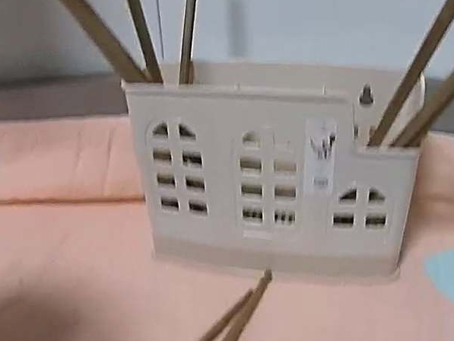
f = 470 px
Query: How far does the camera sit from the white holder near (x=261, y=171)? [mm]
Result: About 296mm.
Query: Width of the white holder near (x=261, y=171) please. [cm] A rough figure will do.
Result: My estimate is 19cm.
